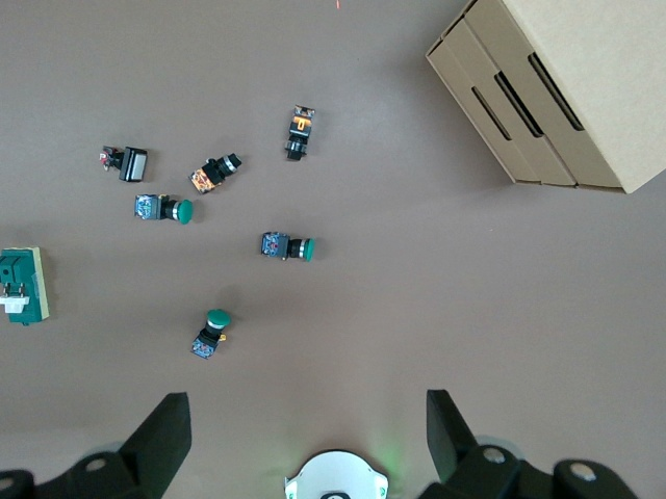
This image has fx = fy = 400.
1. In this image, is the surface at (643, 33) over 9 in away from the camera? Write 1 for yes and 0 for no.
1
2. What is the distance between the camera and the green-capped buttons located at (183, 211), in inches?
24 in.
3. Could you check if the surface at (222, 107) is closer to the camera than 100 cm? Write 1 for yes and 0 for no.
1
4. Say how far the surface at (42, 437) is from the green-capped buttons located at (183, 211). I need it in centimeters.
51 cm.
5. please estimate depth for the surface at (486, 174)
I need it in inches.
25 in.
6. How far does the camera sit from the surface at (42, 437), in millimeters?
718 mm.
